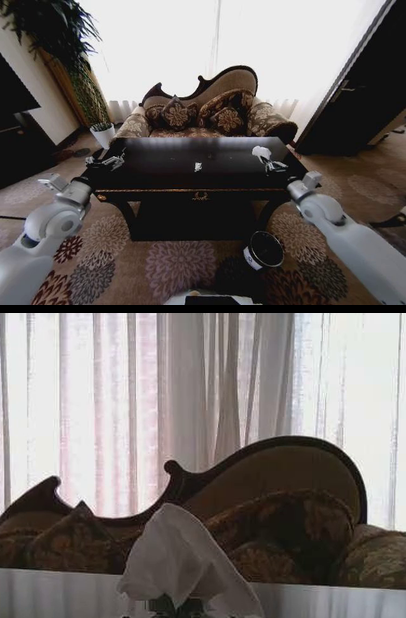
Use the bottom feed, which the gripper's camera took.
What depth does the camera see point x=262, y=336 at?
[A] 73 cm [B] 242 cm [C] 109 cm [D] 162 cm
[B]
Is the distance from the camera to point x=115, y=323 greater than the distance to point x=231, y=495?
[A] Yes [B] No
[A]
Give me the range from the camera to point x=214, y=514.
[A] 171 cm [B] 96 cm
[A]
If I'm looking through this camera, how far away is point x=8, y=429?
[A] 92 cm [B] 245 cm [C] 57 cm [D] 150 cm
[B]
How far away from the viewer does point x=395, y=375 sit?
[A] 705 cm [B] 239 cm [C] 411 cm
[B]
How far does point x=61, y=376 lie from the point of view of this shot?
[A] 243 cm [B] 374 cm
[A]
Q: distance between point x=395, y=375 and point x=115, y=323?
[A] 153 cm [B] 108 cm [C] 77 cm [D] 54 cm
[A]
what is distance between point x=8, y=429 and point x=262, y=336
[A] 88 cm [B] 156 cm
[B]
